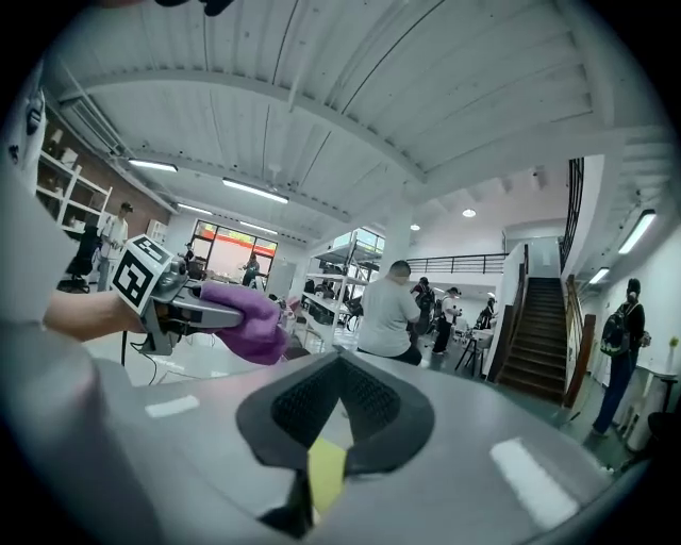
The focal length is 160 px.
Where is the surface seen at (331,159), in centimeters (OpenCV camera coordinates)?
(-13.1, -147.4, 181.4)

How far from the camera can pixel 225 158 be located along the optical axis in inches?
75.16

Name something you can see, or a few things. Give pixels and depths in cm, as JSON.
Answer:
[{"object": "cloth", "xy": [250, 318], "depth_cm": 22.4}]

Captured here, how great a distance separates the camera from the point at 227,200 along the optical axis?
3423 millimetres

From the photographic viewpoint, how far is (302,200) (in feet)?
9.336

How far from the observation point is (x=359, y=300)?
6.320 feet

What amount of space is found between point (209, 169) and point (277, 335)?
3.487 metres

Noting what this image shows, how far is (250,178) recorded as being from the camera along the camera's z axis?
2.404 meters

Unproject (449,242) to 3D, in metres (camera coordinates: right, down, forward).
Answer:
(4.747, -1.372, 6.231)

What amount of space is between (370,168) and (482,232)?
609.1cm

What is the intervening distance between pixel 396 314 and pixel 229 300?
1301mm

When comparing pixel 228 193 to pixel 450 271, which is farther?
pixel 450 271

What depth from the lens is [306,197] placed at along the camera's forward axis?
9.394 ft

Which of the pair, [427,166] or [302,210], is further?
[302,210]

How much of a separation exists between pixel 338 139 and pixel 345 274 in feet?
5.028

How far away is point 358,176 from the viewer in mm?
2047

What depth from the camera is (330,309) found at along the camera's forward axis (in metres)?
2.046

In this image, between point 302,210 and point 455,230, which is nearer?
point 302,210
